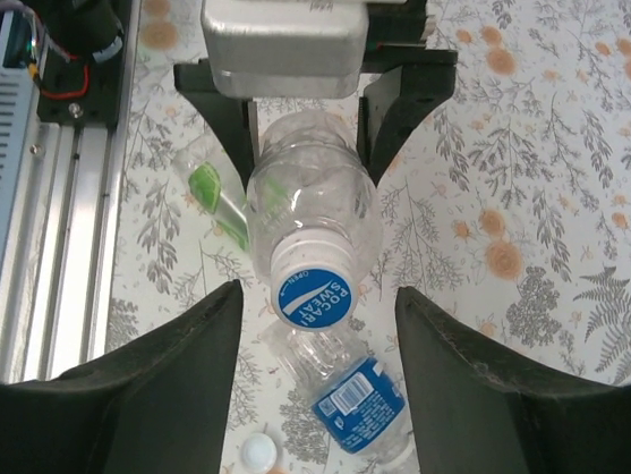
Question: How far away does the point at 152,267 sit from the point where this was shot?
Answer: 39.9 cm

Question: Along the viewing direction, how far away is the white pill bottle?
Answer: This photo doesn't show any white pill bottle.

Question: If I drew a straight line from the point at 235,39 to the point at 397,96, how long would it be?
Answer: 8.7 cm

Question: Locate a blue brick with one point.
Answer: The camera can't see the blue brick from here.

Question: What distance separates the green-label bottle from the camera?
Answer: 37.3 cm

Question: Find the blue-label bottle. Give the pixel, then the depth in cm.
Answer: 358,401, 33.0 cm

